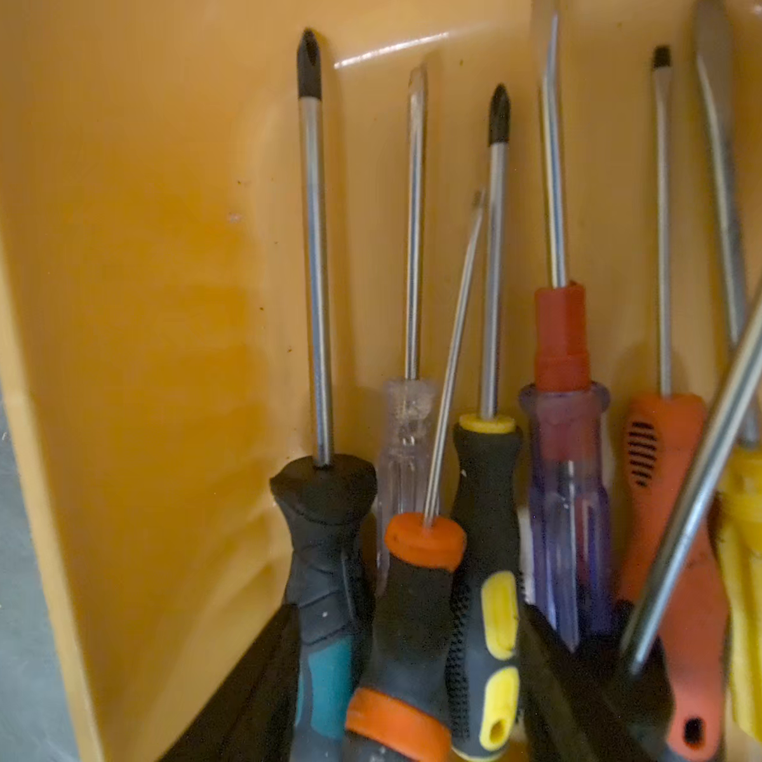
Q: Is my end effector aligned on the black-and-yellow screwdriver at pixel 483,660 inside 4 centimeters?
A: Yes
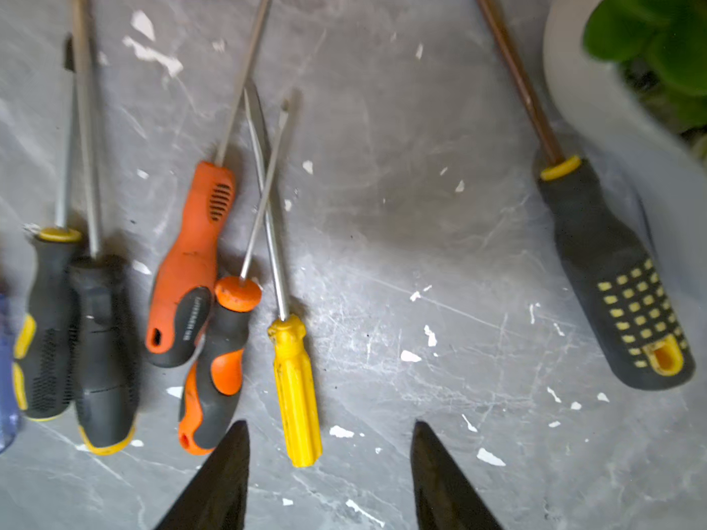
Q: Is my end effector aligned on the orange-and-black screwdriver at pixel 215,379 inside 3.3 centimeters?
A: No
